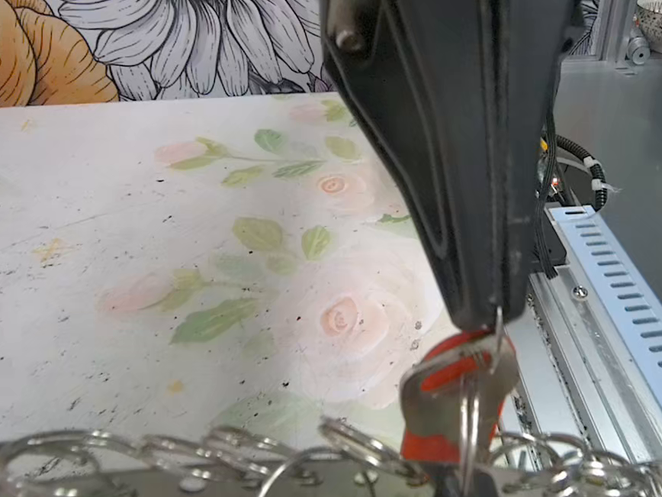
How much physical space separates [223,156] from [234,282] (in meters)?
0.173

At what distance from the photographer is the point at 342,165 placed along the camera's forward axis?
1.601 ft

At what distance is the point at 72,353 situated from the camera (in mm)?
353

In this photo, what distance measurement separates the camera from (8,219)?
473mm

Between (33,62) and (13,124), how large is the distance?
0.424 ft

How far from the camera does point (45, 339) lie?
1.199 feet

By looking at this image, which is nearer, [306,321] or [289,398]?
[289,398]

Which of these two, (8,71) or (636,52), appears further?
(8,71)

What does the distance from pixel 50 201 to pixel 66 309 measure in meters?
0.139

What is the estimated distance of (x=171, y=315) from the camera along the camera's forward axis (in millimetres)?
365

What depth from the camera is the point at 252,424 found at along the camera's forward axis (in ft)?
0.963

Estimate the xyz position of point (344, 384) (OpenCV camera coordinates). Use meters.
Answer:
(0.011, 0.071, 0.303)

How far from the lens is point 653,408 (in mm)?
255

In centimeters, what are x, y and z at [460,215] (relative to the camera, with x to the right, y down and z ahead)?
(2.1, -0.5, 8.2)

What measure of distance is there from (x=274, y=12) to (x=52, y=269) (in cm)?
38.2

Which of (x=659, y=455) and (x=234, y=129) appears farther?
(x=234, y=129)

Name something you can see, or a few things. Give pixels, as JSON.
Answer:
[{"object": "red tag", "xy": [426, 446]}, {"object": "keyring", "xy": [460, 398]}]

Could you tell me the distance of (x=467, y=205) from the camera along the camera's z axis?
8.1 cm
